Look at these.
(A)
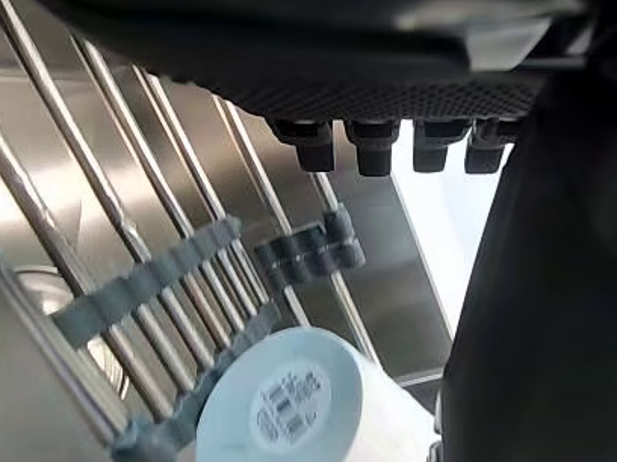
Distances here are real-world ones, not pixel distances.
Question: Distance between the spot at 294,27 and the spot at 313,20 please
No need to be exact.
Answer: 3mm

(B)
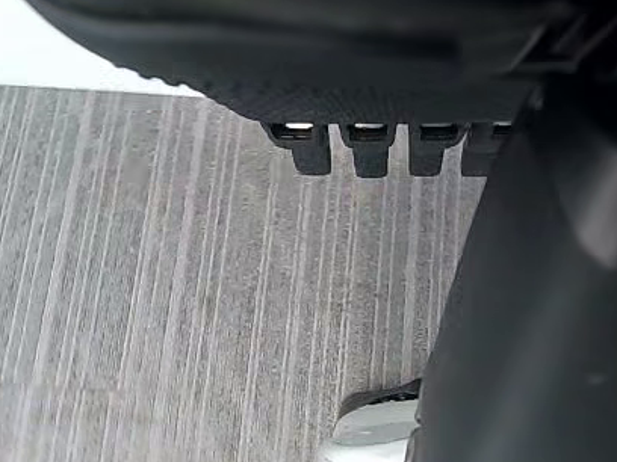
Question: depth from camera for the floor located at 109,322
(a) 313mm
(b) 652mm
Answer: (b)

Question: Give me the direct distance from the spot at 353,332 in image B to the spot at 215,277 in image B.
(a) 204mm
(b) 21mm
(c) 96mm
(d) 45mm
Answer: (a)

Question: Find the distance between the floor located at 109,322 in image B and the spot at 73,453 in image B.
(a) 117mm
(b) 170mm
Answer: (b)

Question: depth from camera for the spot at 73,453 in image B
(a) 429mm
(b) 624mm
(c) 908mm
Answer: (b)

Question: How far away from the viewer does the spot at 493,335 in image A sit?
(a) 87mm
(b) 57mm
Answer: (b)

